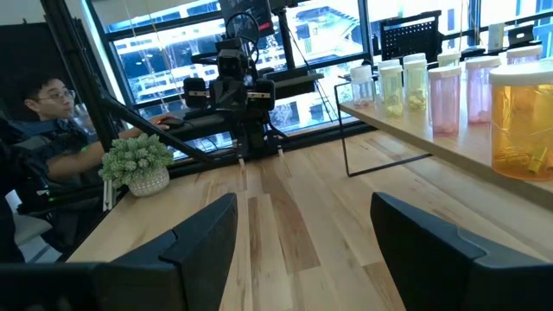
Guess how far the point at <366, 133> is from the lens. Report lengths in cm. Roughly 77.3 cm.
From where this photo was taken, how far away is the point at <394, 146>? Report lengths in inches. Roughly 25.5 in.
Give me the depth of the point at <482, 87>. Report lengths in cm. Roughly 26.0 cm.
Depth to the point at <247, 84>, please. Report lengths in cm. Roughly 60.1 cm.
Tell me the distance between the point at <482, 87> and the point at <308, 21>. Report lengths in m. Roughly 3.582 m.
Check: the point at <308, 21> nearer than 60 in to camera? Nope.
